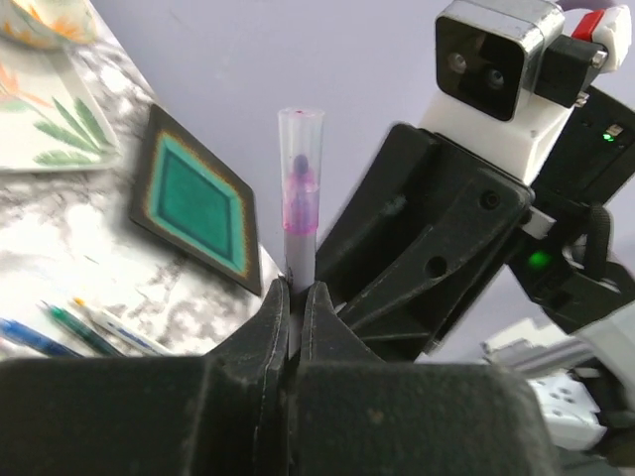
Pixel column 142, row 24 has a depth from the camera of 571 mm.
The camera's distance to pixel column 215, row 136 comes out to 620 mm.
The camera depth at pixel column 39, row 312 is 277 mm.
